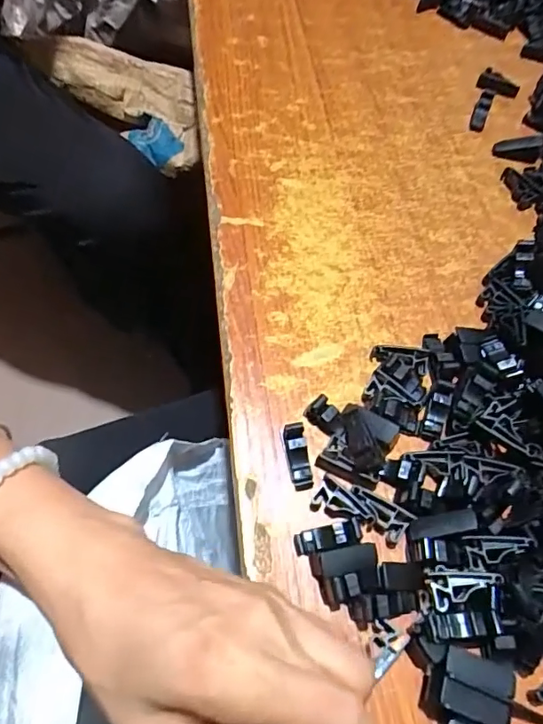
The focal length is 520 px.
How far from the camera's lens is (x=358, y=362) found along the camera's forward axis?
11.08 inches

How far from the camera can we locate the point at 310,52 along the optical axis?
402mm

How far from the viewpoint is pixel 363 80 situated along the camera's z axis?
0.39m

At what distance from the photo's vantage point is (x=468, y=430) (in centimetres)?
25.5

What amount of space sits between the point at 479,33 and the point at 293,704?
486 millimetres

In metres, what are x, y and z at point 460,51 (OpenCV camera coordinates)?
(0.152, -0.249, 0.415)

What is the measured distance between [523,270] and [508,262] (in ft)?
0.04

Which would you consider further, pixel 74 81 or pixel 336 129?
pixel 74 81

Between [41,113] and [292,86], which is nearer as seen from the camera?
[292,86]

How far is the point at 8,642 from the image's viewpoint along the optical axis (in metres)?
0.24

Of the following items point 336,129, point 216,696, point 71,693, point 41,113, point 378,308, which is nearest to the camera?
point 216,696

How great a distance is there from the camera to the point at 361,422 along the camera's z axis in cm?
25.2

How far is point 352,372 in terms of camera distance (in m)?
0.28

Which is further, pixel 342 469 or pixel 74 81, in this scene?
pixel 74 81

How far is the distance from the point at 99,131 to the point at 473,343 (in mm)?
442

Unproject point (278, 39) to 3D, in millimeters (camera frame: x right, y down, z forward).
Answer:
(5, -251, 402)

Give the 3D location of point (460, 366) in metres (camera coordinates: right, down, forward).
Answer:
(0.098, 0.003, 0.268)

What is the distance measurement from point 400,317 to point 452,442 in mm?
79

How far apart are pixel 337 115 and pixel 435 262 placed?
0.457ft

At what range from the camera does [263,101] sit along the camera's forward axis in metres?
0.37

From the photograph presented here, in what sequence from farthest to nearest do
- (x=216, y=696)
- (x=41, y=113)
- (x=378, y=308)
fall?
(x=41, y=113)
(x=378, y=308)
(x=216, y=696)

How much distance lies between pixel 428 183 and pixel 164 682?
0.32 meters

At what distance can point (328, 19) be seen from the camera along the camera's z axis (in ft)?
1.41
